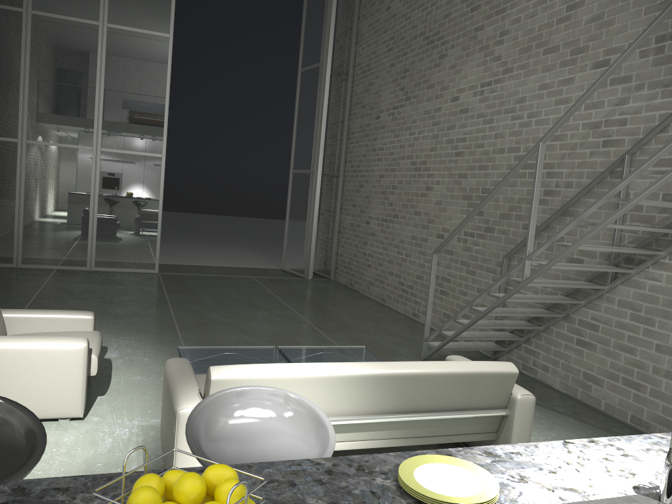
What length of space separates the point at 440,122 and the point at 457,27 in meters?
1.19

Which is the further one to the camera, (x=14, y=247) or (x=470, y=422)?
(x=14, y=247)

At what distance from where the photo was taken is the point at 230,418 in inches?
74.5

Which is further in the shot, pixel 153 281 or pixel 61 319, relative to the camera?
pixel 153 281

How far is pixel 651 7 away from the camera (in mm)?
4639

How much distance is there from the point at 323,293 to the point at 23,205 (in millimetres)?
4970

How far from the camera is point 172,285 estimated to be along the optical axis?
9044 mm

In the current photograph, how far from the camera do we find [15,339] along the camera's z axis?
3.59m

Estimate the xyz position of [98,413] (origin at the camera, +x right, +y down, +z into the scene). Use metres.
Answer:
(-1.60, 1.09, 3.93)

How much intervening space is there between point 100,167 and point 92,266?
164 centimetres

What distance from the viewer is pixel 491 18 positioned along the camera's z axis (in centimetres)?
672

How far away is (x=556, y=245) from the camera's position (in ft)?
14.0

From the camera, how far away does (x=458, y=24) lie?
7.40m

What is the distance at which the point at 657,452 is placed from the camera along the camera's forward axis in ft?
5.22

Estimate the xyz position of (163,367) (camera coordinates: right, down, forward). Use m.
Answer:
(-1.49, 0.99, 5.02)

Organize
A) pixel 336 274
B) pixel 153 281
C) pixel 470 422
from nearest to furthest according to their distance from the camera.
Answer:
pixel 470 422
pixel 153 281
pixel 336 274

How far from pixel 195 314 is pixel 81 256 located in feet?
11.7

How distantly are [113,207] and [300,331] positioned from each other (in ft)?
15.3

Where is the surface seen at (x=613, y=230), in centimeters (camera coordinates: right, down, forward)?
(229, -18, 479)

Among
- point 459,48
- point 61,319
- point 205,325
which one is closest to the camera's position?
point 61,319

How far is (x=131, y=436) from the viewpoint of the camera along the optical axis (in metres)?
3.62

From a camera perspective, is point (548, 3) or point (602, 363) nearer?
point (602, 363)

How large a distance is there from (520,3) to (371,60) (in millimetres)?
4111
